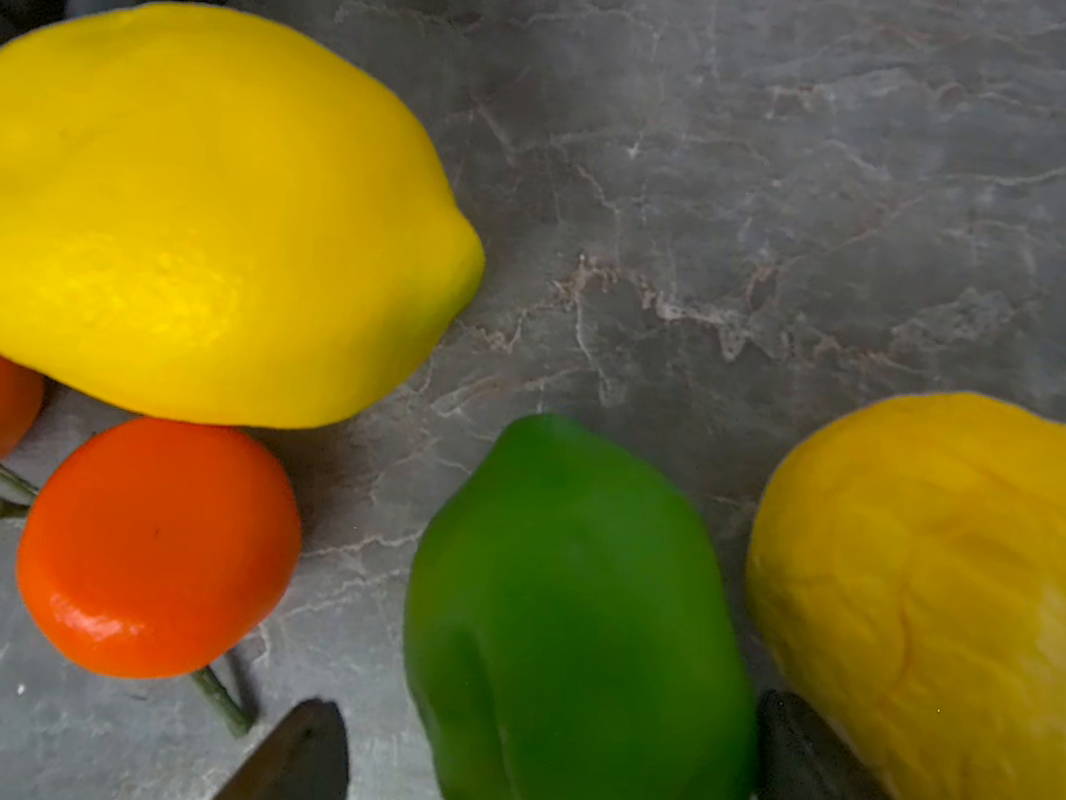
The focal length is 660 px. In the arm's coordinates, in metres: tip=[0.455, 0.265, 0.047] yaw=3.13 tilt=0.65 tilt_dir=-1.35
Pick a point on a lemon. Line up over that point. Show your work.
Lemon: pixel (194, 215)
Where the gripper would land: (537, 727)
Gap right in the image ≈ -0.040 m
Gap up in the image ≈ 0.065 m
Image right, in the arm's axes = (cos(yaw), sin(yaw)) = (cos(3.13), sin(3.13)) = (-1.000, 0.012)
Image up, in the arm's axes = (-sin(yaw), cos(yaw)) = (-0.012, -1.000)
Move = gap right * image right + gap up * image up = -0.040 * (-1.000, 0.012) + 0.065 * (-0.012, -1.000) = (0.039, -0.065) m
Target = tip + move = (0.455, 0.265) + (0.039, -0.065) = (0.494, 0.200) m
Distance to move = sqrt(0.039^2 + (-0.065)^2) = 0.076 m
Lined up already (within 0.02 m)? 0.076 >= 0.02, so no
